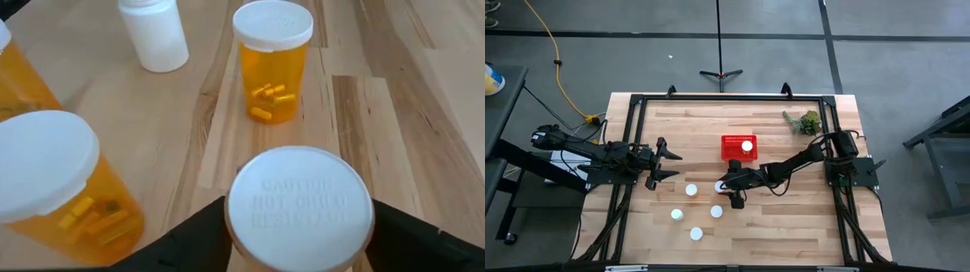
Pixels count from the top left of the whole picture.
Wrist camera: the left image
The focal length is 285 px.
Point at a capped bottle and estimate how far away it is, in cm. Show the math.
Location: (299, 210)
Edges: (240, 253), (359, 176)
Span in pixels = √((359 - 240)² + (253 - 176)²) = 142 px
Real span ≈ 4.6 cm
Distance from the camera = focal length · real span / span in pixels = 285 · 4.6 / 142 = 9.2 cm
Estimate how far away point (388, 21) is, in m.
0.289
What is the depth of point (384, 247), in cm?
8.6
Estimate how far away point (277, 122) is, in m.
0.199
